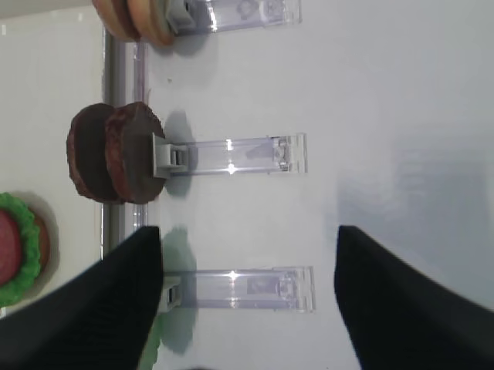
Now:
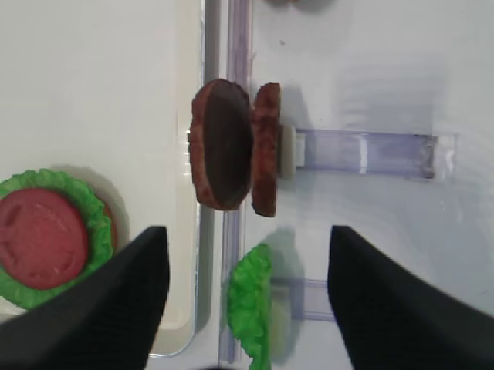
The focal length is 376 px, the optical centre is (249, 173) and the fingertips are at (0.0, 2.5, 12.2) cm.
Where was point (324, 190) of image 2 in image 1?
[206, 190]
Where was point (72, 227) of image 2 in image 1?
[8, 235]
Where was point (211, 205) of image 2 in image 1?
[86, 194]
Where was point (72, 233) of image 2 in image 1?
[8, 240]
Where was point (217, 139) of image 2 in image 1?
[91, 145]
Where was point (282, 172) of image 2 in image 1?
[153, 172]
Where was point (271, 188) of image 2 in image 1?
[121, 173]
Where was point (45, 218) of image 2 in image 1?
out of view
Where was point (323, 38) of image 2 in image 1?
[199, 74]
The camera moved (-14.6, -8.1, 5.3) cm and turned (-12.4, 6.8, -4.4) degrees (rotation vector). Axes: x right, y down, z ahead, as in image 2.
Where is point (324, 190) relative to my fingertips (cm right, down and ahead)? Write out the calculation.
In image 1: (206, 190)
Lens distortion: small
Corrected for the turn = (206, 190) rotated by (12.4, -6.8, 4.4) degrees = (161, 102)
Parallax in x = 161 - 324 = -163 px
Pixels from centre = 161 - 249 = -88 px
Depth = (focal length × move right - pixels from centre × move ahead) / parallax = (376 × (-14.6) - (-88) × 5.3) / (-163) = (-5489.6 - (-466.4)) / (-163) = -5023.2 / (-163) = 30.8 cm
Right of the camera = (x - centre x) × depth / focal length = (324 - 249) × 30.8 / 376 = 6.1 cm
Down from the camera = (y - centre y) × depth / focal length = (190 - 173) × 30.8 / 376 = 1.4 cm
Offset = (right, down, depth) - fingertips = (6.1, 1.4, 30.8) - (0.0, 2.5, 12.2) = (6.1, -1.1, 18.6) cm
Between the fingers? no
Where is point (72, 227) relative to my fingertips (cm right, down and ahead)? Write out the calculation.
In image 1: (8, 235)
Lens distortion: small
Corrected for the turn = (8, 235) rotated by (12.4, -6.8, 4.4) degrees = (-60, 133)
Parallax in x = -60 - 72 = -132 px
Pixels from centre = -60 - 249 = -309 px
Depth = (focal length × move right - pixels from centre × move ahead) / parallax = (376 × (-14.6) - (-309) × 5.3) / (-132) = (-5489.6 - (-1637.7)) / (-132) = -3851.9 / (-132) = 29.2 cm
Right of the camera = (x - centre x) × depth / focal length = (72 - 249) × 29.2 / 376 = -13.7 cm
Down from the camera = (y - centre y) × depth / focal length = (227 - 173) × 29.2 / 376 = 4.2 cm
Offset = (right, down, depth) - fingertips = (-13.7, 4.2, 29.2) - (0.0, 2.5, 12.2) = (-13.7, 1.7, 17.0) cm
Between the fingers? no
